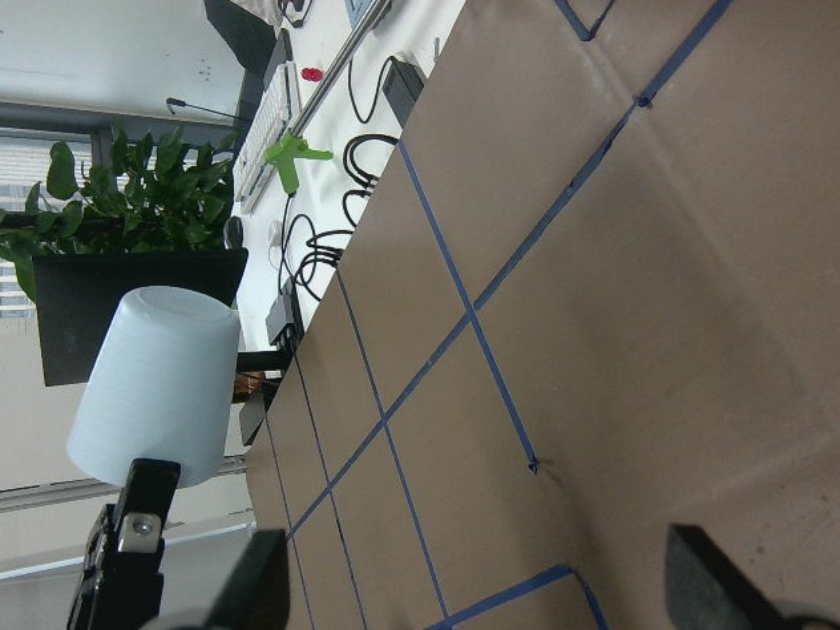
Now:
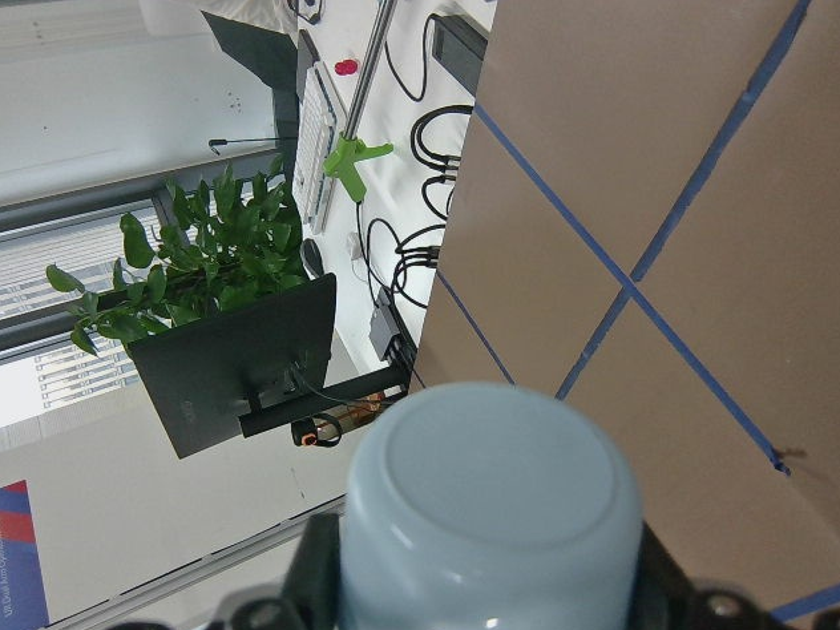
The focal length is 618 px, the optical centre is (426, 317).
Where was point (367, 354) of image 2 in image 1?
[259, 335]
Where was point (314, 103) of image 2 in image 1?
[275, 95]
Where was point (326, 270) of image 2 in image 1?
[243, 248]
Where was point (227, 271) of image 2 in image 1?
[147, 228]
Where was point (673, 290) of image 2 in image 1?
[497, 321]
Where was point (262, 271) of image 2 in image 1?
[182, 238]
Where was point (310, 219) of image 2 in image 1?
[242, 199]
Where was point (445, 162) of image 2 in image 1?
[368, 180]
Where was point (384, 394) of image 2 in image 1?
[265, 374]
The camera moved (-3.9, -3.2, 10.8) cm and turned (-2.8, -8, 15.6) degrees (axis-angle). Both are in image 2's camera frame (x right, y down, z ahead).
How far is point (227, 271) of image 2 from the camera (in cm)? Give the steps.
Same point in image 1: (147, 228)
Lens distortion: small
Corrected for the turn = (147, 228) rotated by (2.8, 8, -15.6) degrees = (227, 266)
Parallax in y = 266 - 271 = -5 px, too small to triangulate
Depth by eye ≈ 291.5 cm
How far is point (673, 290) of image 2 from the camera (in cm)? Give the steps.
Same point in image 1: (497, 321)
Lens distortion: small
Corrected for the turn = (497, 321) rotated by (2.8, 8, -15.6) degrees = (580, 259)
Parallax in x = 580 - 673 = -93 px
Pixels from centre = 580 - 426 = 154 px
Depth = (focal length · move right - pixels from centre · move ahead) / parallax = (618 · (-3.9) - 154 · 10.8) / (-93) = (-2410.2 - 1663.2) / (-93) = -4073.4 / (-93) = 43.8 cm
